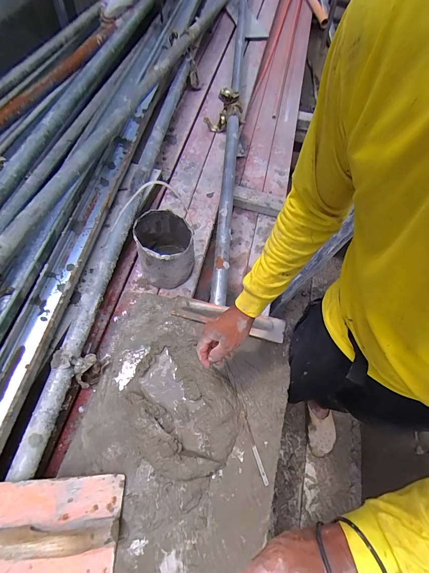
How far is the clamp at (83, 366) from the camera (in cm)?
68.9
